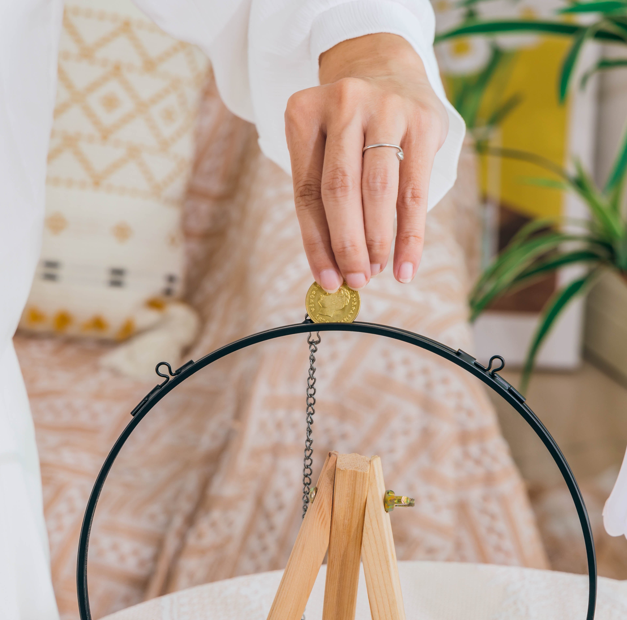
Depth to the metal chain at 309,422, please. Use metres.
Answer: Around 0.455 metres
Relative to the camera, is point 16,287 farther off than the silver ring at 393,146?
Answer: Yes
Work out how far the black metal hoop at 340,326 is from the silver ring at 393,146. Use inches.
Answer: Around 3.4 inches
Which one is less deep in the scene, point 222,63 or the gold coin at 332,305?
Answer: The gold coin at 332,305
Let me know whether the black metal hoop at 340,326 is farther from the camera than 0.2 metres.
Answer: Yes
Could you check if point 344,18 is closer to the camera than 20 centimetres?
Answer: No
